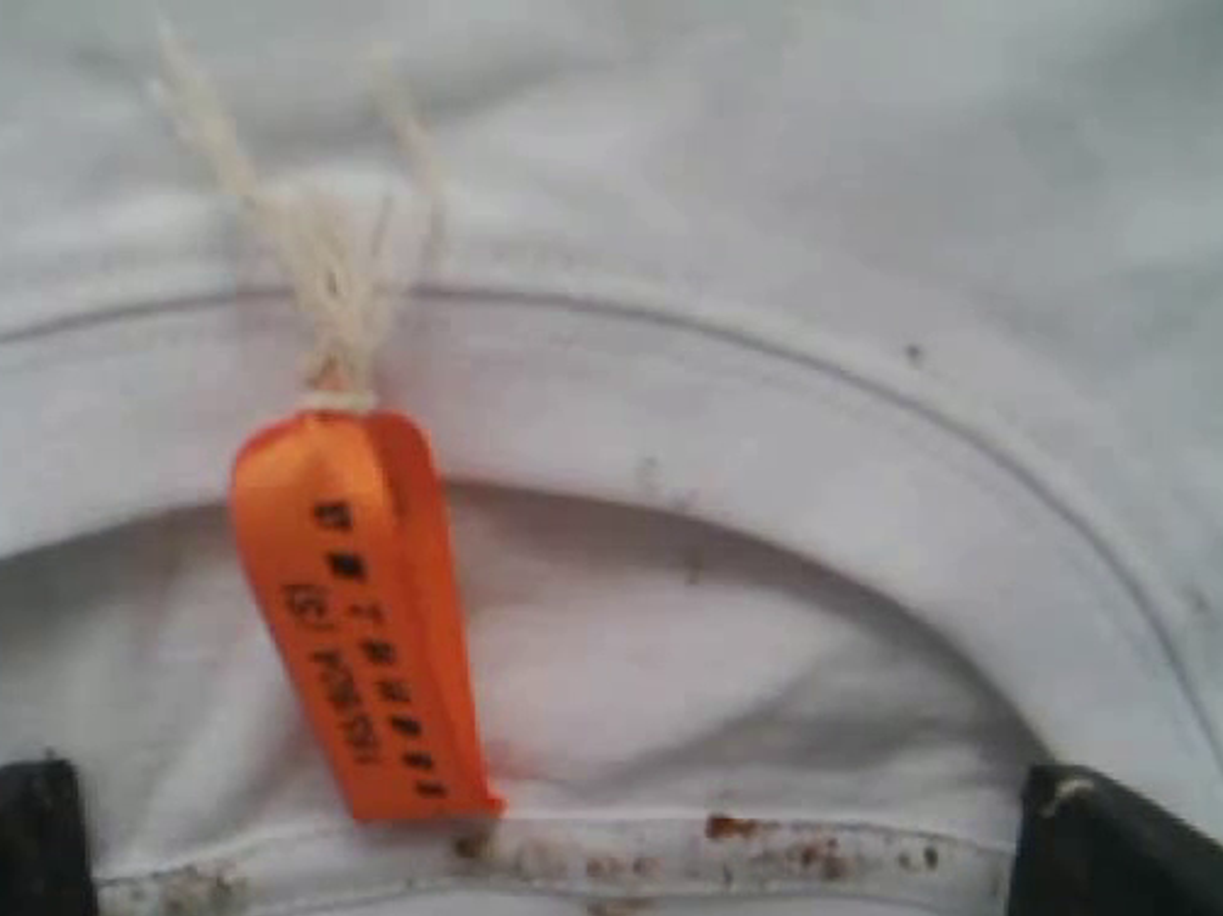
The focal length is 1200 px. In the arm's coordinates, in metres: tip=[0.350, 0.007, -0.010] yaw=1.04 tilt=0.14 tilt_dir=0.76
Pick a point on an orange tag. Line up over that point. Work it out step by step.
Orange tag: at (369, 610)
Spot straight below the gripper: (543, 775)
Gap right in the image: about -0.016 m
Gap up in the image: about 0.030 m
Image right, in the arm's axes = (cos(yaw), sin(yaw)) = (cos(1.04), sin(1.04)) = (0.506, 0.862)
Image up, in the arm's axes = (-sin(yaw), cos(yaw)) = (-0.862, 0.506)
Move = gap right * image right + gap up * image up = -0.016 * (0.506, 0.862) + 0.030 * (-0.862, 0.506) = (-0.034, 0.001) m
New position = tip + move = (0.350, 0.007) + (-0.034, 0.001) = (0.316, 0.008) m
Length of the move = sqrt((-0.034)^2 + 0.001^2) = 0.034 m
Already lined up (within 0.02 m)? 0.034 >= 0.02, so no
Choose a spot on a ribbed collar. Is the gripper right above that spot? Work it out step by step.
Ribbed collar: at (744, 466)
Spot straight below the gripper: (543, 775)
Gap right in the image: about 0.021 m
Gap up in the image: about 0.035 m
Image right, in the arm's axes = (cos(yaw), sin(yaw)) = (cos(1.04), sin(1.04)) = (0.506, 0.862)
Image up, in the arm's axes = (-sin(yaw), cos(yaw)) = (-0.862, 0.506)
Move = gap right * image right + gap up * image up = 0.021 * (0.506, 0.862) + 0.035 * (-0.862, 0.506) = (-0.020, 0.036) m
New position = tip + move = (0.350, 0.007) + (-0.020, 0.036) = (0.330, 0.043) m
Length of the move = sqrt((-0.020)^2 + 0.036^2) = 0.041 m
Lined up (within 0.02 m)? 0.041 >= 0.02, so no
